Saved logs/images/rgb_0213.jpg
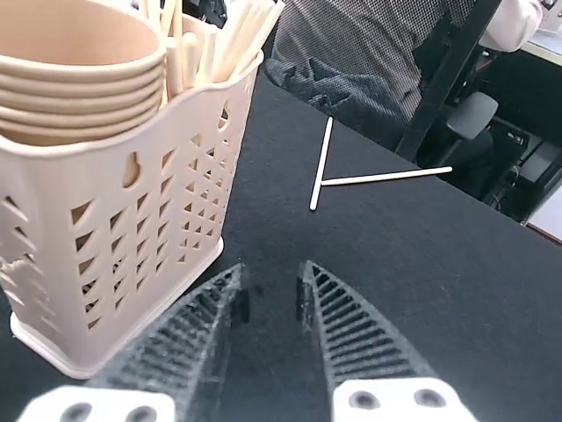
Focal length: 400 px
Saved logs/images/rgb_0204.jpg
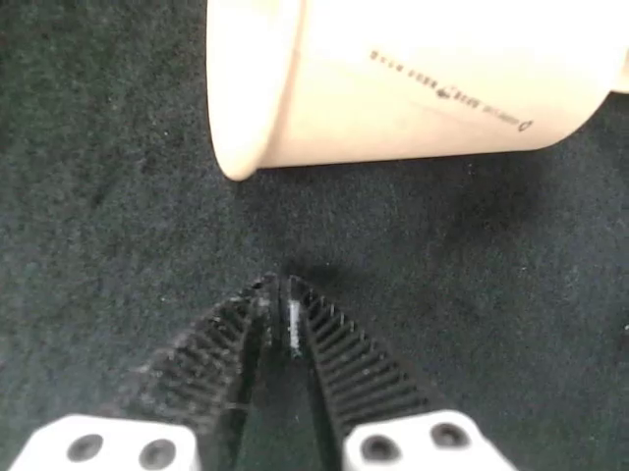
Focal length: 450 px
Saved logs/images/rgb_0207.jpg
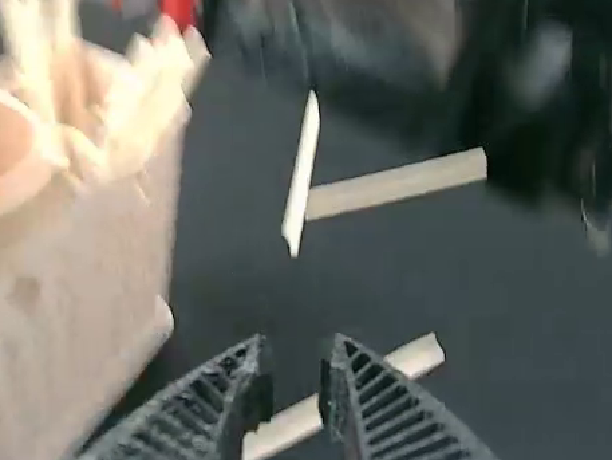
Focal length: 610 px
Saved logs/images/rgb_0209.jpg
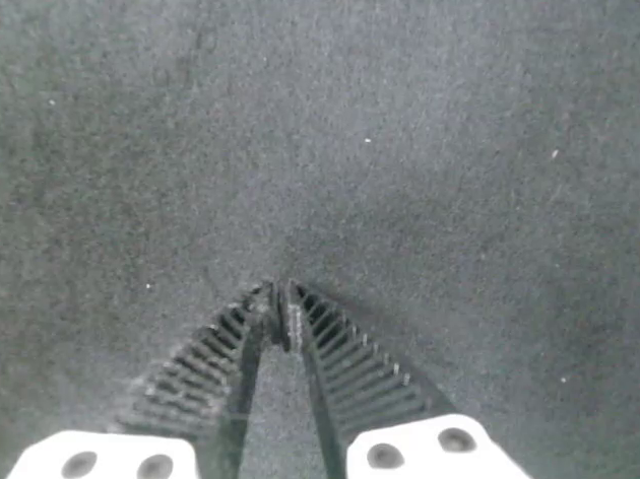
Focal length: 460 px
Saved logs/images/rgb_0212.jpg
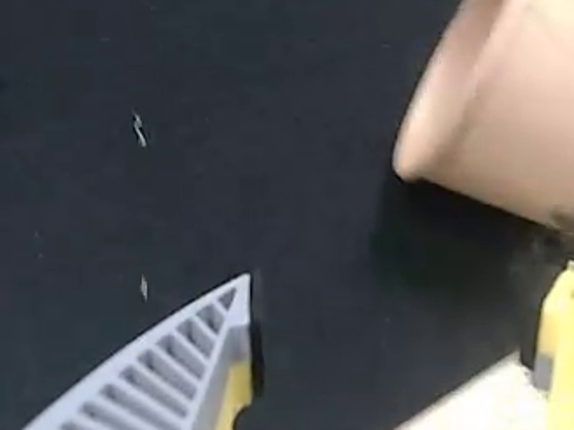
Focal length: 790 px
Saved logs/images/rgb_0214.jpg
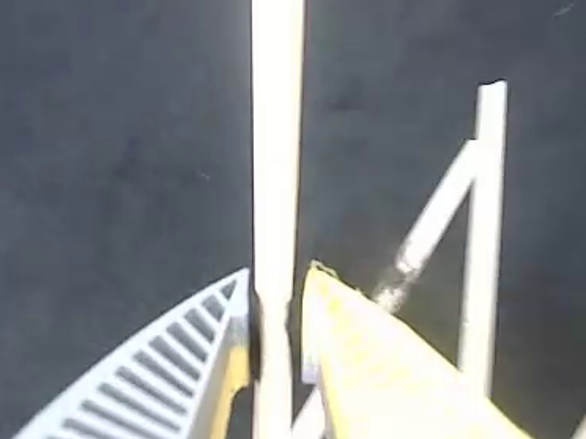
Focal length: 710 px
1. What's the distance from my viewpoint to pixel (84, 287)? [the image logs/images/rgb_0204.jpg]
Depth: 5.2 in.
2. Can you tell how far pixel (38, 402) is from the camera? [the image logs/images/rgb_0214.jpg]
11.1 in from the camera.
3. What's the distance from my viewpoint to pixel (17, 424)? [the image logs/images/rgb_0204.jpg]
I'd say 4.9 in.
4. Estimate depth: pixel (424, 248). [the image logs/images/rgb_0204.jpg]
The depth is 6.3 in.
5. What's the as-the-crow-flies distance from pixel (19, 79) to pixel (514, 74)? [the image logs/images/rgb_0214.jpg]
About 8.4 in.
